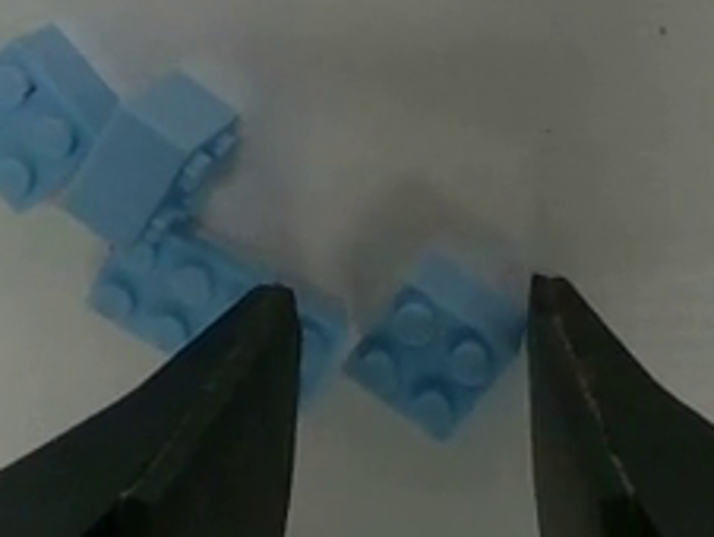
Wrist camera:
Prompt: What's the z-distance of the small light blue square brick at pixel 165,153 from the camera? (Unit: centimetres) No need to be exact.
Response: 14

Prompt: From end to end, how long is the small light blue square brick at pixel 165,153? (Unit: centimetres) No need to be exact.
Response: 2

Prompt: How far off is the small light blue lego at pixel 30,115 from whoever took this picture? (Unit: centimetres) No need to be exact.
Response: 15

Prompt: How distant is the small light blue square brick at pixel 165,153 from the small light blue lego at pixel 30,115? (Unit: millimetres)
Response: 20

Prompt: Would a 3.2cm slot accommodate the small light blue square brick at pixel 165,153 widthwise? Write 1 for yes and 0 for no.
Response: 1

